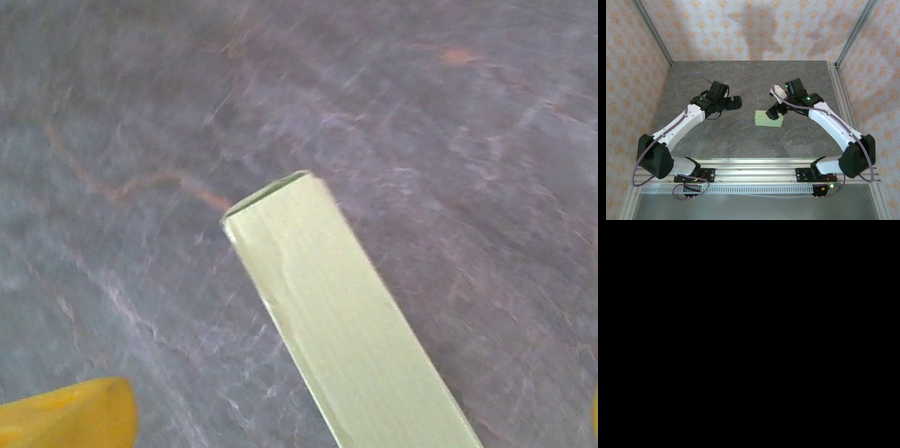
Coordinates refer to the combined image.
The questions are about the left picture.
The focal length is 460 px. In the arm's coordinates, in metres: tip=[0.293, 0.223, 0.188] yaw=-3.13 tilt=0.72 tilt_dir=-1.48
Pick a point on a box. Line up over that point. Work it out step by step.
Box: at (351, 346)
Spot straight below the gripper: (374, 375)
Error right in the picture ≈ -0.009 m
Error up in the picture ≈ 0.010 m
Picture right, in the arm's axes = (cos(yaw), sin(yaw)) = (cos(-3.13), sin(-3.13)) = (-1.000, -0.012)
Picture up, in the arm's axes = (-sin(yaw), cos(yaw)) = (0.012, -1.000)
Move = error right · picture right + error up · picture up = -0.009 · (-1.000, -0.012) + 0.010 · (0.012, -1.000) = (0.009, -0.010) m
New position = tip + move = (0.293, 0.223) + (0.009, -0.010) = (0.302, 0.213) m
Distance to move = √(0.009² + (-0.010)²) = 0.013 m
Lined up to begin with (within 0.02 m)? 0.013 < 0.02, so yes
